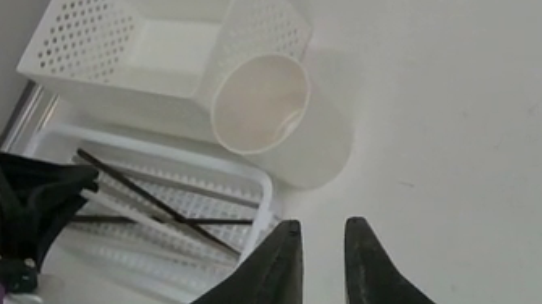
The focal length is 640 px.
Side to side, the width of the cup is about 7 centimetres.
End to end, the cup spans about 10 centimetres.
